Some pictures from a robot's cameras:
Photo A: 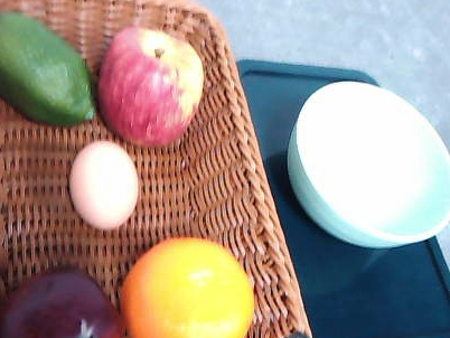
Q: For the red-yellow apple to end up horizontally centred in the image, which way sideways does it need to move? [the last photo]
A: right
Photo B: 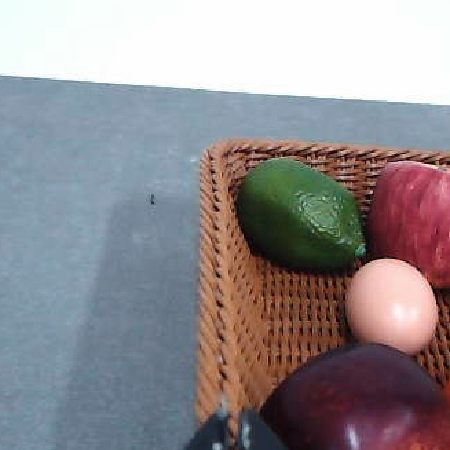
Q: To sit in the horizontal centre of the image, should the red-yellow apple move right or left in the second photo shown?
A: left
